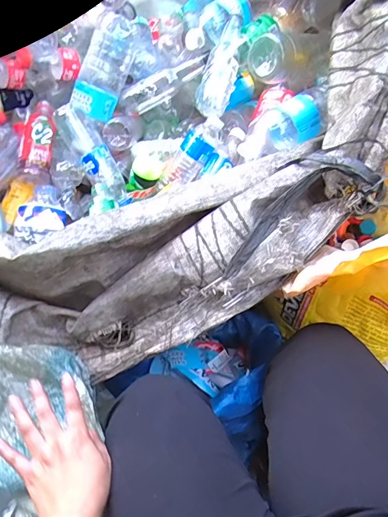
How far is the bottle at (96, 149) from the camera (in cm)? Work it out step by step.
Edge pixels: (62, 106), (122, 205)
Real span ≈ 22.5 cm
Span in the image = √((122 − 62)² + (205 − 106)²) = 116 px
Focal length ≈ 400 px
Distance = focal length × real span / span in the image = 400 × 22.5 / 116 = 77.6 cm
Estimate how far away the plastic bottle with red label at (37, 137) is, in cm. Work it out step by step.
Edge pixels: (43, 101), (32, 182)
Real span ≈ 15.4 cm
Span in the image = √((43 − 32)² + (182 − 101)²) = 82 px
Distance = focal length × real span / span in the image = 400 × 15.4 / 82 = 75.1 cm
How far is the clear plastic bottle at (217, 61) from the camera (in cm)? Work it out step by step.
Edge pixels: (238, 17), (202, 116)
Real span ≈ 19.6 cm
Span in the image = √((238 − 202)² + (116 − 17)²) = 105 px
Distance = focal length × real span / span in the image = 400 × 19.6 / 105 = 74.7 cm
